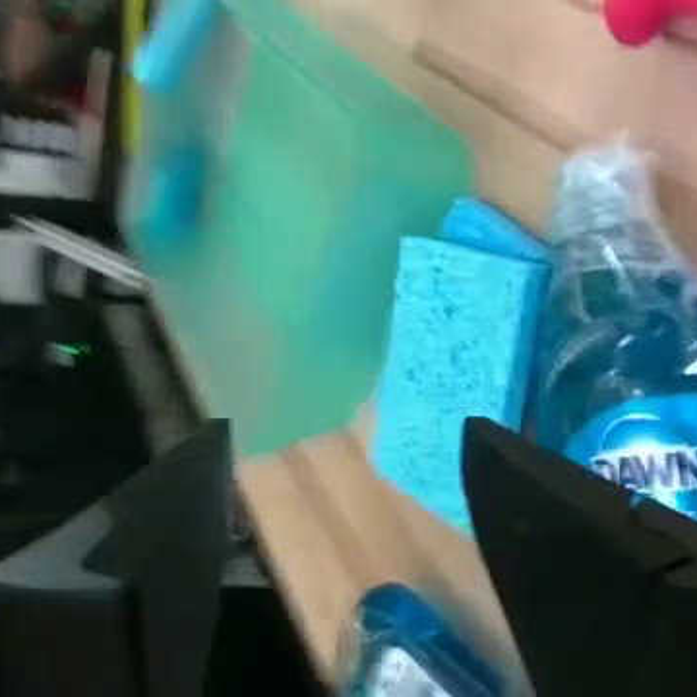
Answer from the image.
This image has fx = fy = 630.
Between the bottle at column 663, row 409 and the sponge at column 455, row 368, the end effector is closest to the bottle.
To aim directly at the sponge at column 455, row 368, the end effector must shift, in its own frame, down.
